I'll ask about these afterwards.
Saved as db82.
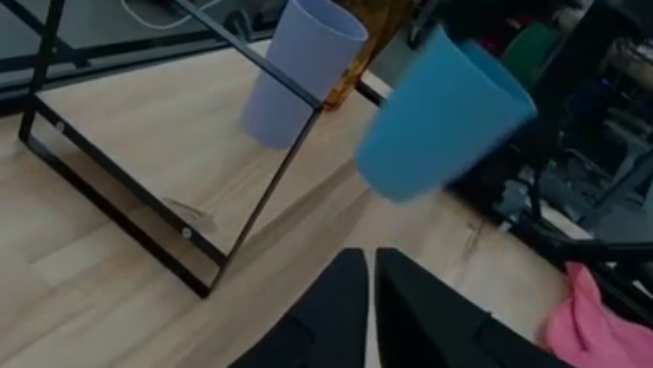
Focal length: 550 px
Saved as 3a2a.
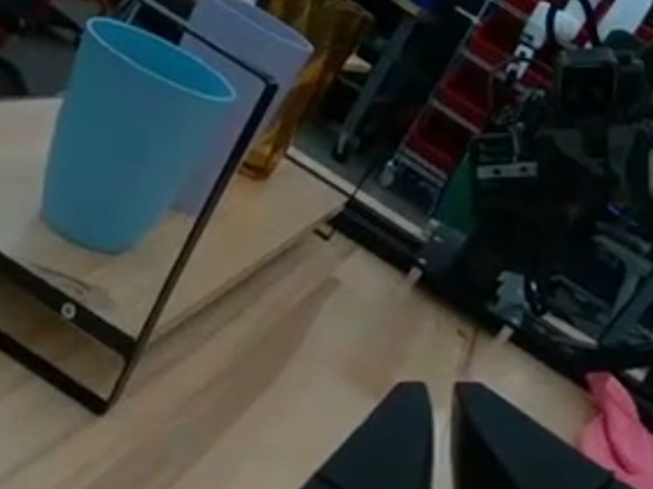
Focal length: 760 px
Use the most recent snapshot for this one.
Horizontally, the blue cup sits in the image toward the left.
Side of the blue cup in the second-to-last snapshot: right.
